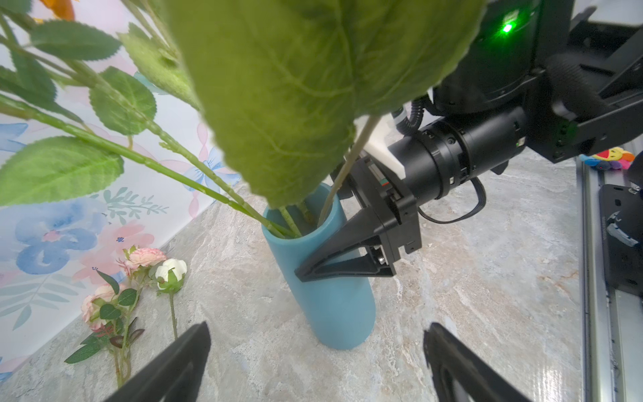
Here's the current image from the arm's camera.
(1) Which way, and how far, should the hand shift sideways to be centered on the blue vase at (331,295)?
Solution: For the blue vase at (331,295): 1.7 cm to the right.
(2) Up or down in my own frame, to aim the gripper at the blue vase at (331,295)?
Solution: To aim directly at the blue vase at (331,295), the end effector must shift, in its own frame, down.
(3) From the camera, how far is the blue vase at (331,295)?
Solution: Maybe 22.1 cm.
